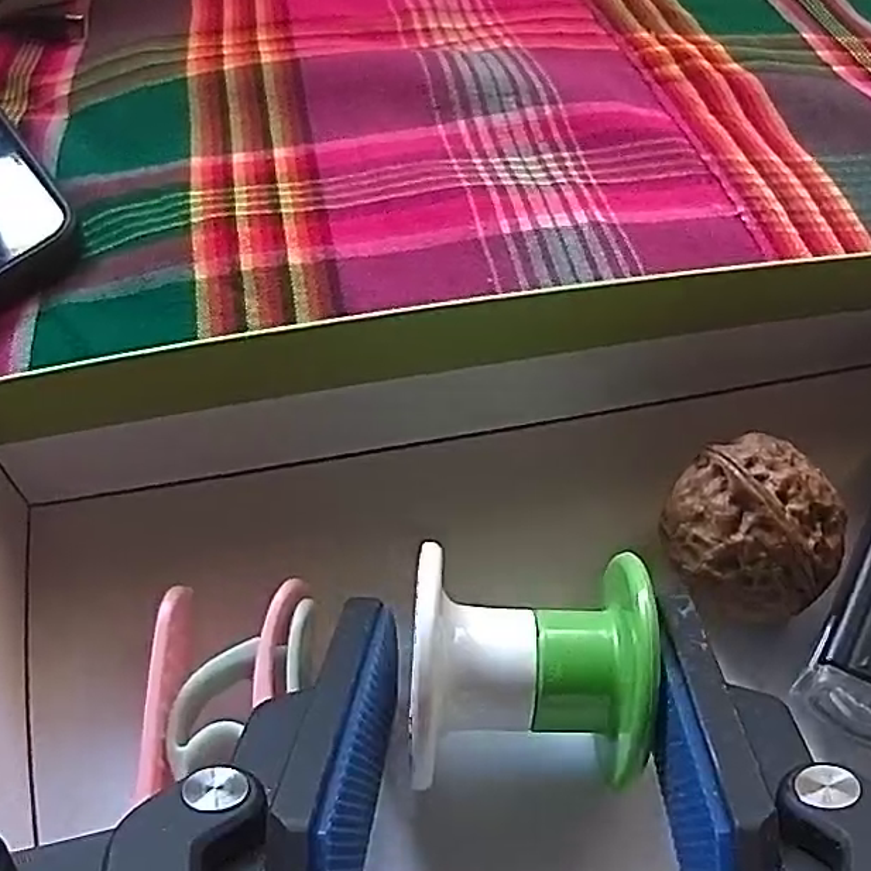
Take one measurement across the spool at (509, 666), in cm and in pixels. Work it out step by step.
Actual span ≈ 3.0 cm
Edges: (411, 666), (658, 666)
Apparent span = 658 - 411 = 247 px
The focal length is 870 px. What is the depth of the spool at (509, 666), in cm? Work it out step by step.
Distance from the camera = focal length × actual span / apparent span = 870 × 3.0 / 247 = 10.6 cm
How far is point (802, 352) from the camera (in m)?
0.161
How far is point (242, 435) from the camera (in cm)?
13.9
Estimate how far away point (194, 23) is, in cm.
23.5
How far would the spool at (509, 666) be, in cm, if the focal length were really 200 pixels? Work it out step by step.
Distance from the camera = focal length × actual span / apparent span = 200 × 3.0 / 247 = 2.4 cm
